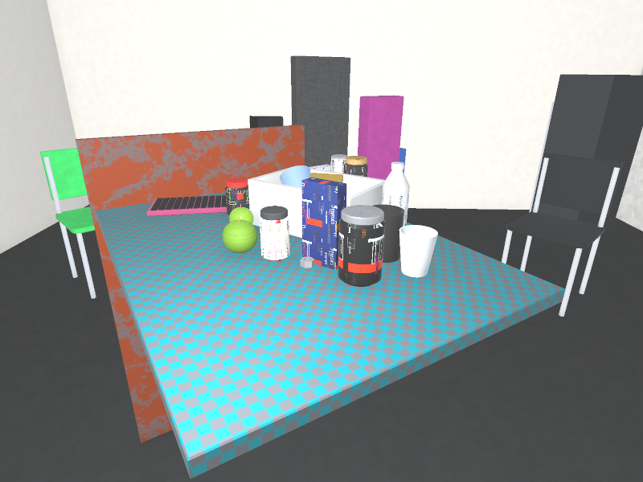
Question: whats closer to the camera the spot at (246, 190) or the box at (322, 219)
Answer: The box at (322, 219).

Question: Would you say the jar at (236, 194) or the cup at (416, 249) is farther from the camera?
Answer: The jar.

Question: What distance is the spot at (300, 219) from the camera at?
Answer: 0.981 meters.

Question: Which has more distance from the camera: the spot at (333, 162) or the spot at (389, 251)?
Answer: The spot at (333, 162).

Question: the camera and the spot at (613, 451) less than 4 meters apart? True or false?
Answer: True.

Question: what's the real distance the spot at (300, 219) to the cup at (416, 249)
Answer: 0.315 meters.

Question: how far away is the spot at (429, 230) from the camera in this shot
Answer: 0.819 meters.

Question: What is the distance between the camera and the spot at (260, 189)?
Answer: 1.024 meters.

